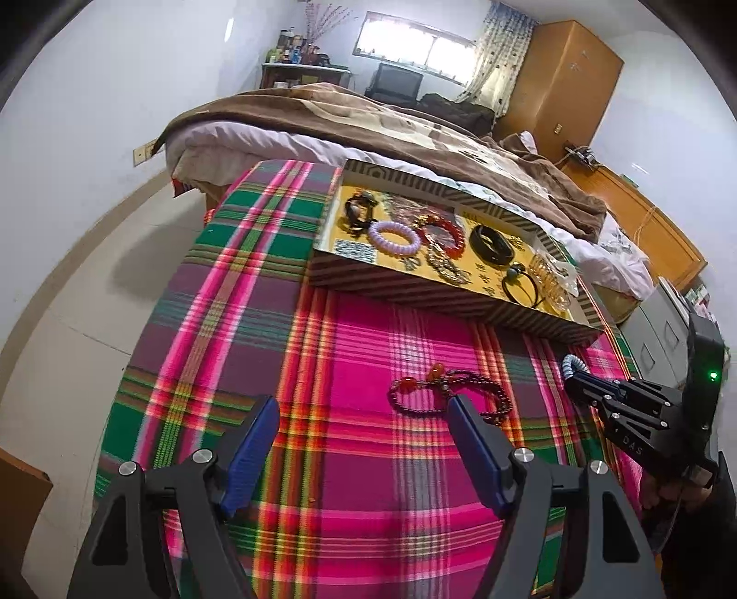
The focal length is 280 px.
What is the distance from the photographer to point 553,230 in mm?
718

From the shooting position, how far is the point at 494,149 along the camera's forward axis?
1.57m

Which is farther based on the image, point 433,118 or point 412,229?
point 433,118

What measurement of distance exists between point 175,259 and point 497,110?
286.2 centimetres

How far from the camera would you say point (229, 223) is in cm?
24.4

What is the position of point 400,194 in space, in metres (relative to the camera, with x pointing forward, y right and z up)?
(0.371, 0.050, 0.181)

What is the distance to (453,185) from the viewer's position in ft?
2.08

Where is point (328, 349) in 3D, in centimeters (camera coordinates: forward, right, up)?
(18.4, -2.4, -1.7)

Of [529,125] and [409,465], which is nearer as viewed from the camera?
[409,465]

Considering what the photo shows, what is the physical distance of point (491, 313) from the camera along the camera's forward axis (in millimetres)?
226

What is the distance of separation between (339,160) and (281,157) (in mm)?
141

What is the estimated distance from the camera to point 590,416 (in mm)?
202

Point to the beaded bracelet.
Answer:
(461, 392)

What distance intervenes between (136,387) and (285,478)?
106 mm

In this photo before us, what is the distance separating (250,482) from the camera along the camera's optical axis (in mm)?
79

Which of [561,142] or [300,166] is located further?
[561,142]

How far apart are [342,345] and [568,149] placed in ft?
8.00

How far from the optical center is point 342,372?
176 millimetres
